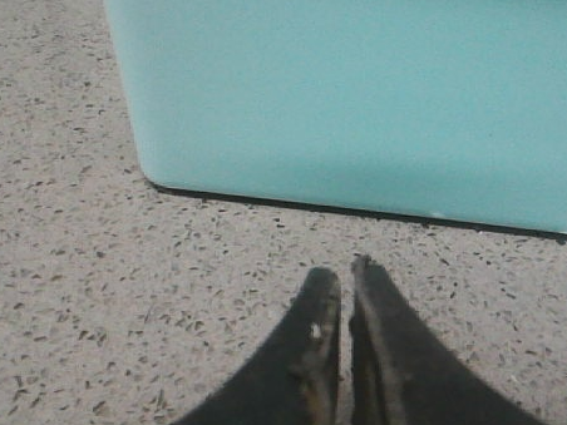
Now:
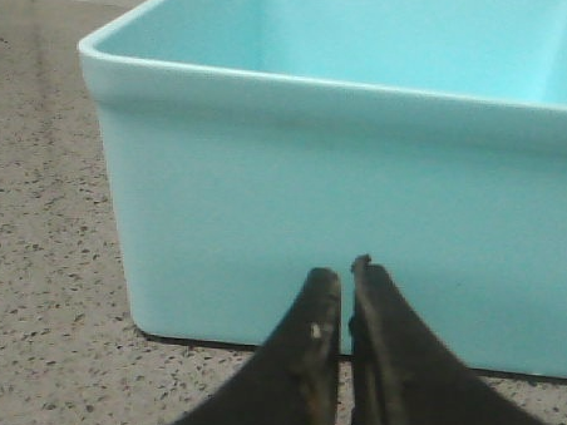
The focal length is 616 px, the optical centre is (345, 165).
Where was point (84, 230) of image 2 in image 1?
[88, 84]
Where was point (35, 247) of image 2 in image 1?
[37, 100]
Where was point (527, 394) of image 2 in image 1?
[555, 252]
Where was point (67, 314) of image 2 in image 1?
[73, 165]
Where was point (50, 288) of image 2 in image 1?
[54, 141]
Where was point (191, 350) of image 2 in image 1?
[204, 202]
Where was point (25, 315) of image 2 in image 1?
[29, 165]
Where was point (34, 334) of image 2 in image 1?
[39, 183]
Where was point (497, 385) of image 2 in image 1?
[523, 243]
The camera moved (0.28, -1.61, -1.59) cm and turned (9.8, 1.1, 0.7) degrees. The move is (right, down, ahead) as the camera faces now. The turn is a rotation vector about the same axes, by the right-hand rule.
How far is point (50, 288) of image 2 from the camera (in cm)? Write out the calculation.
Match in image 1: (54, 141)
Lens distortion: small
Without the rotation = (54, 141) rotated by (-9.8, -1.1, -0.7) degrees = (37, 251)
Parallax in y = 251 - 288 = -37 px
Pixels from centre = 251 - 165 = 86 px
Depth = (focal length * move down - pixels from centre * move ahead) / parallax = (616 * (-1.61) - 86 * (-1.59)) / (-37) = (-991.76 - (-136.74)) / (-37) = -855.02 / (-37) = 23.1 cm
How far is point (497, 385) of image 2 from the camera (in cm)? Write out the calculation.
Match in image 1: (523, 243)
Lens distortion: small
Without the rotation = (523, 243) rotated by (-9.8, -1.1, -0.7) degrees = (518, 351)
Parallax in y = 351 - 385 = -34 px
Pixels from centre = 351 - 165 = 186 px
Depth = (focal length * move down - pixels from centre * move ahead) / parallax = (616 * (-1.61) - 186 * (-1.59)) / (-34) = (-991.76 - (-295.74)) / (-34) = -696.02 / (-34) = 20.5 cm
